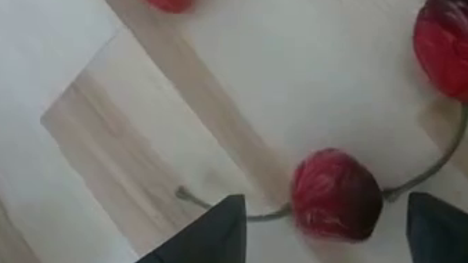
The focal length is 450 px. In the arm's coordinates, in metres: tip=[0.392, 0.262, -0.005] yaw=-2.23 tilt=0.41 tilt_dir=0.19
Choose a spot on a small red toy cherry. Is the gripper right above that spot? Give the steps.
Small red toy cherry: at (334, 187)
Where the gripper would land: (328, 209)
Error right in the image: about 0.002 m
Error up in the image: about 0.007 m
Image right, in the arm's axes = (cos(yaw), sin(yaw)) = (cos(-2.23), sin(-2.23)) = (-0.612, -0.790)
Image up, in the arm's axes = (-sin(yaw), cos(yaw)) = (0.790, -0.612)
Move = error right * image right + error up * image up = 0.002 * (-0.612, -0.790) + 0.007 * (0.790, -0.612) = (0.004, -0.006) m
Goal = tip + move = (0.392, 0.262) + (0.004, -0.006) = (0.396, 0.256) m
Distance to move = sqrt(0.004^2 + (-0.006)^2) = 0.007 m
Lined up (within 0.02 m)? 0.007 < 0.02, so yes
